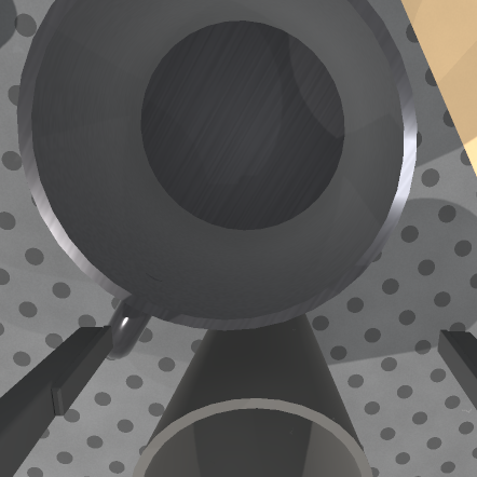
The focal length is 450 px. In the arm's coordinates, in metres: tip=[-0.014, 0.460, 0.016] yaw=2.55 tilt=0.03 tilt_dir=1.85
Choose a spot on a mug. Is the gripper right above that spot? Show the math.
Mug: at (216, 135)
Where the gripper would land: (274, 240)
Error right in the image ≈ -0.025 m
Error up in the image ≈ 0.046 m
Image right, in the arm's axes = (cos(yaw), sin(yaw)) = (cos(2.55), sin(2.55)) = (-0.830, 0.558)
Image up, in the arm's axes = (-sin(yaw), cos(yaw)) = (-0.558, -0.830)
Move = error right × image right + error up × image up = -0.025 × (-0.830, 0.558) + 0.046 × (-0.558, -0.830) = (-0.005, -0.052) m
Target = tip + move = (-0.014, 0.460) + (-0.005, -0.052) = (-0.019, 0.408) m
Distance to move = √((-0.005)² + (-0.052)²) = 0.052 m
Lined up (within 0.02 m)? 0.052 ≥ 0.02, so no
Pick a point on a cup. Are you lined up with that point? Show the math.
Cup: at (254, 447)
Where the gripper would land: (274, 240)
Error right in the image ≈ -0.008 m
Error up in the image ≈ -0.072 m
Image right, in the arm's axes = (cos(yaw), sin(yaw)) = (cos(2.55), sin(2.55)) = (-0.830, 0.558)
Image up, in the arm's axes = (-sin(yaw), cos(yaw)) = (-0.558, -0.830)
Move = error right × image right + error up × image up = -0.008 × (-0.830, 0.558) + (-0.072) × (-0.558, -0.830) = (0.047, 0.055) m
Target = tip + move = (-0.014, 0.460) + (0.047, 0.055) = (0.033, 0.515) m
Distance to move = √(0.047² + 0.055²) = 0.072 m
Lined up (within 0.02 m)? 0.072 ≥ 0.02, so no
